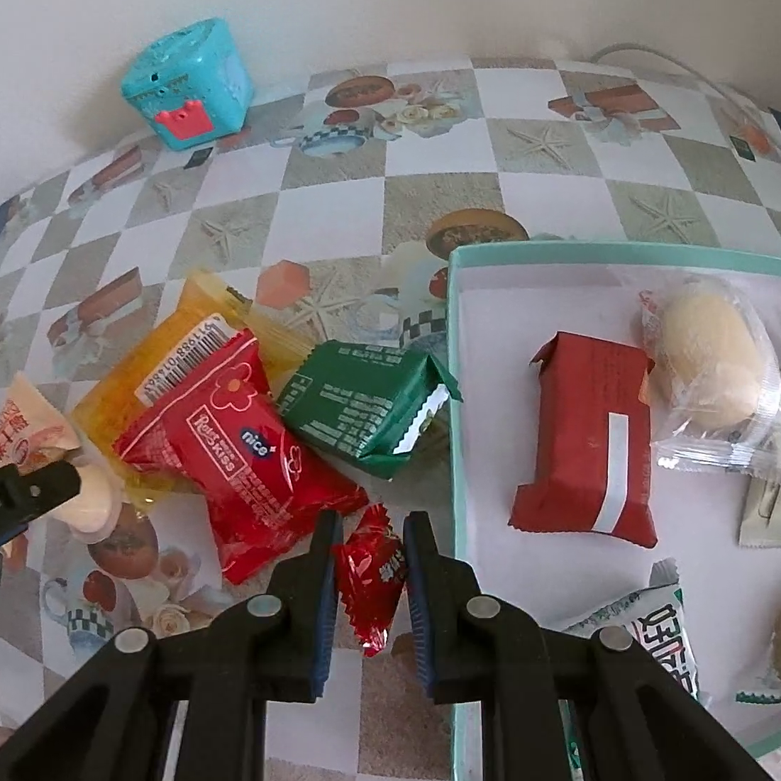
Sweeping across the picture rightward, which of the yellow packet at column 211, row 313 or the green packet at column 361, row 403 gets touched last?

the green packet

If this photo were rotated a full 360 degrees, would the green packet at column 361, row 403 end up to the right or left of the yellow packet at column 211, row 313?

right

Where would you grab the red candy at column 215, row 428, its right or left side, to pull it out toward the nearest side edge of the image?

left

